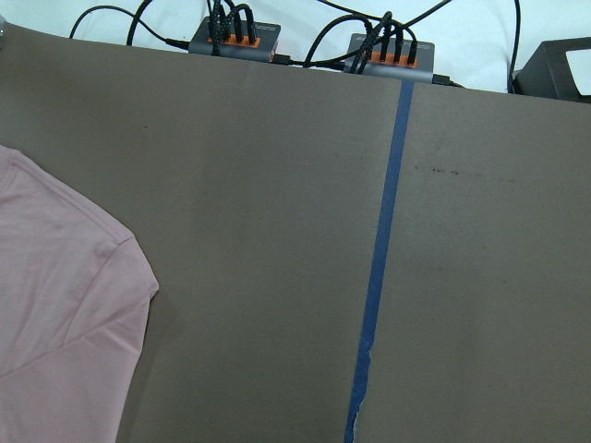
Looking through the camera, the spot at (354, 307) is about 32 cm away.
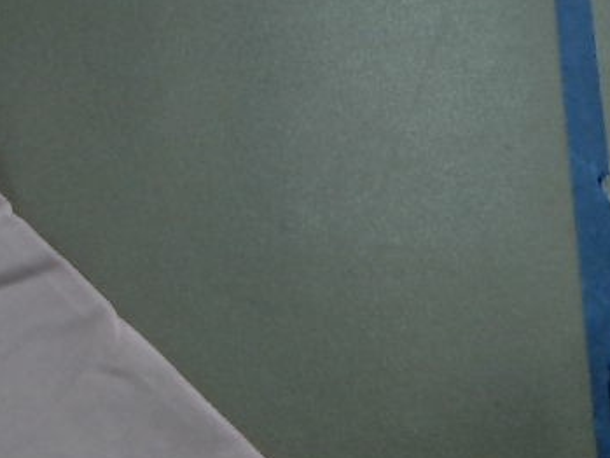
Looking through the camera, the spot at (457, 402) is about 18 cm away.
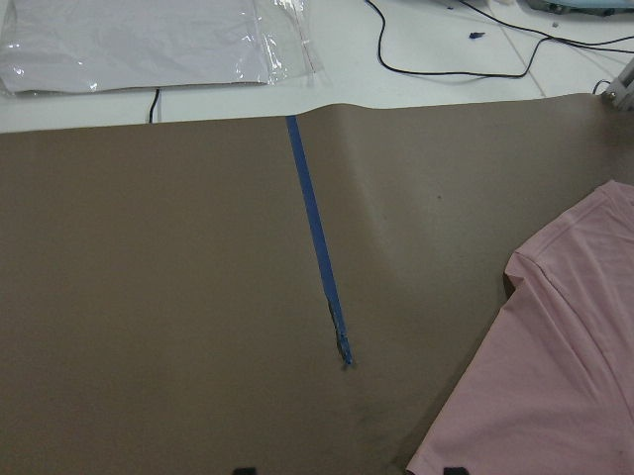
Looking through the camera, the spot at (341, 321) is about 28 cm away.
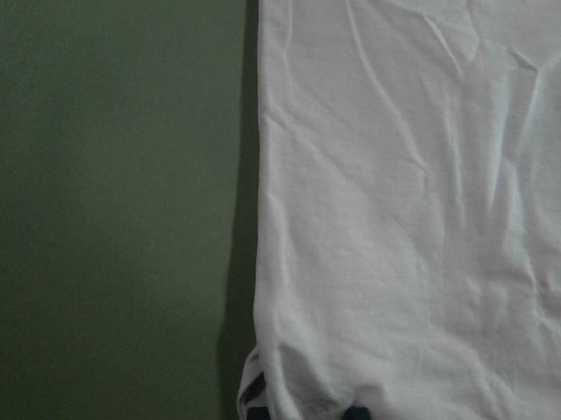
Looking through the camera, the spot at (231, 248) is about 17 cm away.
